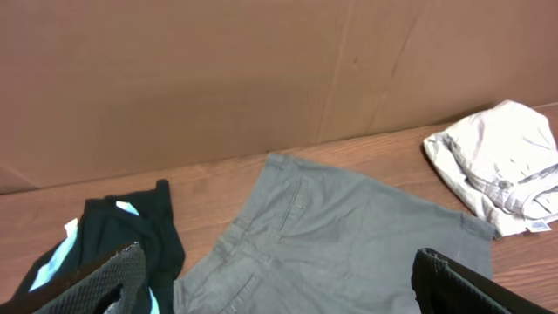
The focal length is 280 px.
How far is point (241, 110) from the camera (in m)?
0.57
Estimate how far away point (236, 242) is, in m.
0.59
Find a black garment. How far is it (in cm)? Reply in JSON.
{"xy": [111, 227], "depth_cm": 57.3}
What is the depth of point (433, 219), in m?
0.62
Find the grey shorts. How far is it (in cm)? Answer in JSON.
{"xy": [324, 236], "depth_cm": 59.7}
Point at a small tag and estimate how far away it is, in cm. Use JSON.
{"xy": [537, 226], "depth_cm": 58.5}
